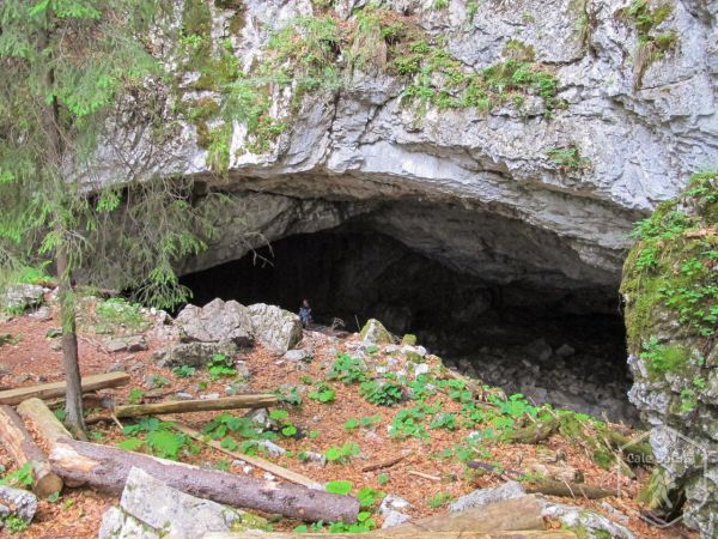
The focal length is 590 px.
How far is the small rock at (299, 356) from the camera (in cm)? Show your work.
Endpoints: (282, 356), (313, 356)
Physical size ≈ 37.9 cm
Size in pixels = 313 − 282 = 31 px
Distance = focal length × physical size / size in pixels = 590 × 37.9 / 31 = 721.3 cm
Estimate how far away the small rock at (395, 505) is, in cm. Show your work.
Endpoints: (379, 508), (411, 506)
Physical size ≈ 21.8 cm
Size in pixels = √((411 − 379)² + (508 − 506)²) = 32 px
Distance = focal length × physical size / size in pixels = 590 × 21.8 / 32 = 401.9 cm
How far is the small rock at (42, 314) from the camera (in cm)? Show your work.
Endpoints: (28, 314), (52, 314)
Physical size ≈ 33.2 cm
Size in pixels = 52 − 28 = 24 px
Distance = focal length × physical size / size in pixels = 590 × 33.2 / 24 = 816.2 cm
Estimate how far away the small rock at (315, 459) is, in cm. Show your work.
Endpoints: (305, 455), (326, 461)
Physical size ≈ 18.0 cm
Size in pixels = √((326 − 305)² + (461 − 455)²) = 22 px
Distance = focal length × physical size / size in pixels = 590 × 18.0 / 22 = 482.7 cm
